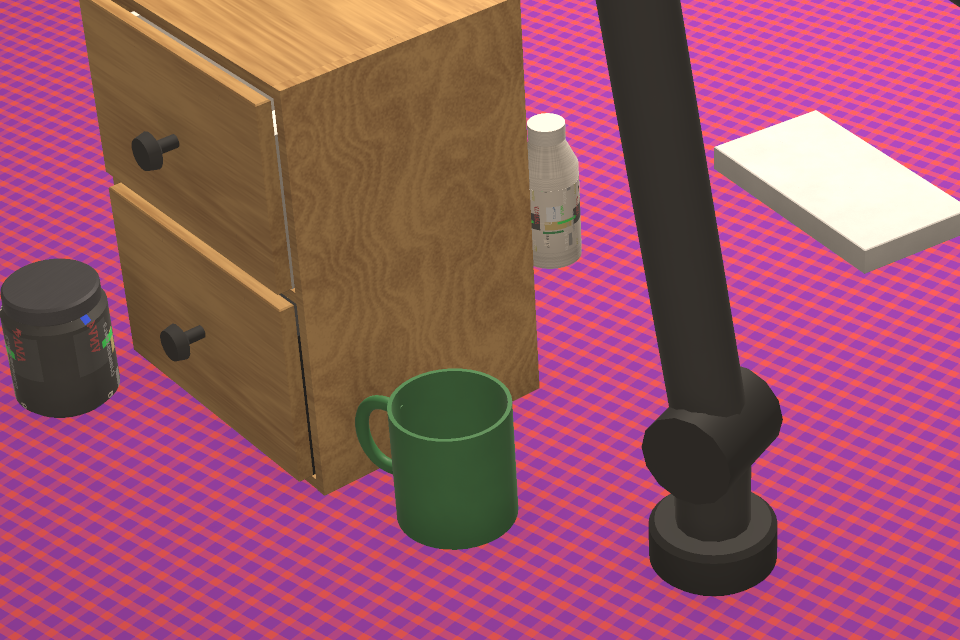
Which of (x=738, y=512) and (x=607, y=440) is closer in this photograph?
(x=738, y=512)

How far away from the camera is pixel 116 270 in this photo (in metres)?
2.06

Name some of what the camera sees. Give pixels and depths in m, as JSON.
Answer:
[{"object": "bottle", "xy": [553, 193], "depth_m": 1.988}, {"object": "box", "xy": [840, 190], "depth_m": 2.059}]

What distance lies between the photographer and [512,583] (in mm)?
1701

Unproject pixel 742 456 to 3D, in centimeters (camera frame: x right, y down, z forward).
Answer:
(16.9, 8.8, 162.2)

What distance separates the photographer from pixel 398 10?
5.578ft

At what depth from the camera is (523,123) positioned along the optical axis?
176.2cm

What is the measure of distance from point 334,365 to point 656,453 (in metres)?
0.25

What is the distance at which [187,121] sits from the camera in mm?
1712

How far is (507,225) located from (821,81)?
1.862 feet

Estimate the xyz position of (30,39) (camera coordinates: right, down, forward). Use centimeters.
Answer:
(-43.0, -26.8, 241.6)

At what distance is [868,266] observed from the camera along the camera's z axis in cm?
199.3

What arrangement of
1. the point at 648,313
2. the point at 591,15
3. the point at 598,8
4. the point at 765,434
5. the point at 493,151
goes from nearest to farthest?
1. the point at 598,8
2. the point at 765,434
3. the point at 493,151
4. the point at 648,313
5. the point at 591,15

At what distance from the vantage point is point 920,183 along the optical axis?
6.765ft

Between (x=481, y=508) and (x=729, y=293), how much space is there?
14.15 inches

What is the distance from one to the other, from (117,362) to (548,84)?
22.01 inches

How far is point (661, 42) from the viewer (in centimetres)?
149.7

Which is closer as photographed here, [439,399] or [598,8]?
[598,8]
